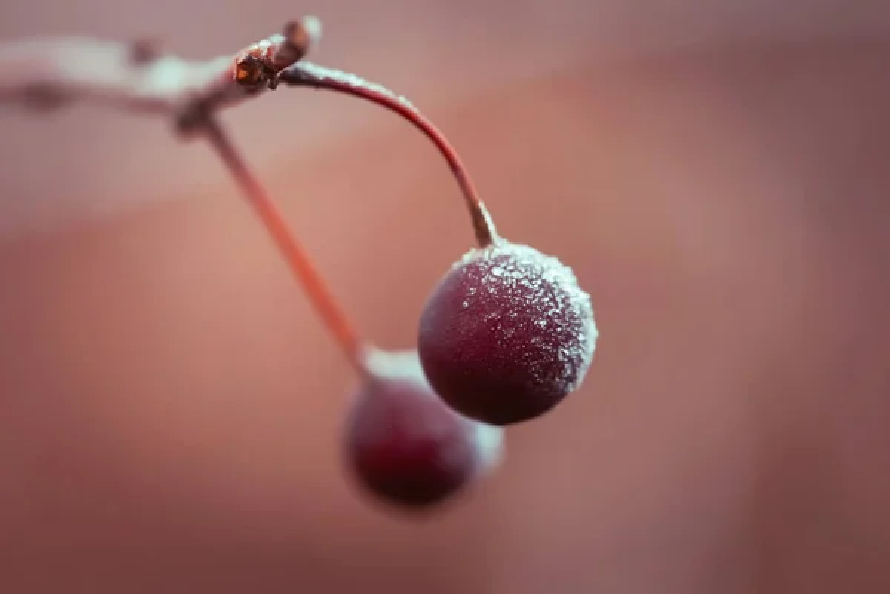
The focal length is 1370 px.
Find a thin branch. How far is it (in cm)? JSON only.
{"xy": [291, 248], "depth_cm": 10.2}
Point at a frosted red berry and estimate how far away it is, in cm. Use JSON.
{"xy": [506, 334], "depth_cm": 7.0}
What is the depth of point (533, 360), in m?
0.07
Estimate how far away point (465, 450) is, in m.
0.10
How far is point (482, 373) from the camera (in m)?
0.07
